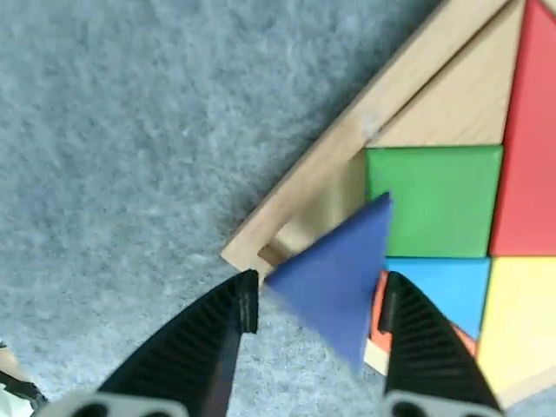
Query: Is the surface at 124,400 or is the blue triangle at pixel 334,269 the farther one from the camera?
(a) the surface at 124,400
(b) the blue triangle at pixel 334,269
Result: b
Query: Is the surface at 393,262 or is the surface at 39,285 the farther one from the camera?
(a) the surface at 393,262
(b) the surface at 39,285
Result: b
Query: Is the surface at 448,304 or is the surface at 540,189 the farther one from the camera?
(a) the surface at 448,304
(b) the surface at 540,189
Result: a
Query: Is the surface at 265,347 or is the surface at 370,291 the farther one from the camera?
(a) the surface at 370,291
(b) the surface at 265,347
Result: b
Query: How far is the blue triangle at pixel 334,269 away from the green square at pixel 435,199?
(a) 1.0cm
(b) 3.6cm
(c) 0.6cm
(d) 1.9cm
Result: b
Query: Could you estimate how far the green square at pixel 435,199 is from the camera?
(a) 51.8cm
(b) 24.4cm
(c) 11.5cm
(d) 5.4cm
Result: c
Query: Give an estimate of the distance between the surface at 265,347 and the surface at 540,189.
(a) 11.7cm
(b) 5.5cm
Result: a
